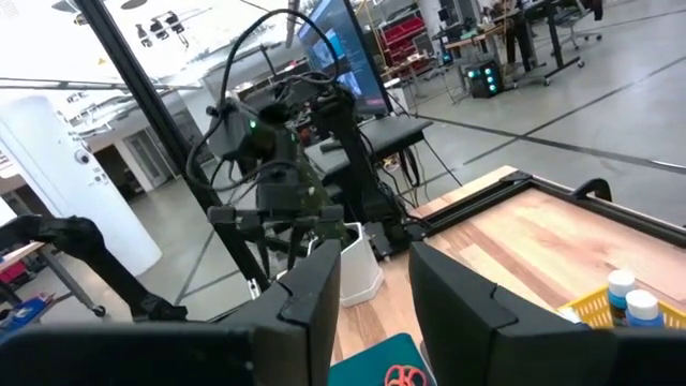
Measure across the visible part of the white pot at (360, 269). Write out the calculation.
True size ≈ 15.8 cm
Edge pixels: (361, 302), (363, 230)
Apparent size = sqrt((363 - 361)^2 + (302 - 230)^2) = 72 px
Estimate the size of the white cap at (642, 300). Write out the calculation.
True size ≈ 3.3 cm
Edge pixels: (642, 290), (642, 318)
Apparent size = 318 - 290 = 28 px
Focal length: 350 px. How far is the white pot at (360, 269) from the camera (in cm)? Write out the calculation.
Distance = focal length * true size / apparent size = 350 * 15.8 / 72 = 76.8 cm
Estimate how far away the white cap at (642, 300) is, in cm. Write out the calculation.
Distance = focal length * true size / apparent size = 350 * 3.3 / 28 = 41.2 cm
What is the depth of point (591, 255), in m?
0.614
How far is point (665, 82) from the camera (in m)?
3.188
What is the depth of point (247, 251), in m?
0.827
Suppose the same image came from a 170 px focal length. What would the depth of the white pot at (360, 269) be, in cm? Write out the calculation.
Distance = focal length * true size / apparent size = 170 * 15.8 / 72 = 37.3 cm
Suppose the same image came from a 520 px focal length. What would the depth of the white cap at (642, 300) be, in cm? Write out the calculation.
Distance = focal length * true size / apparent size = 520 * 3.3 / 28 = 61.3 cm
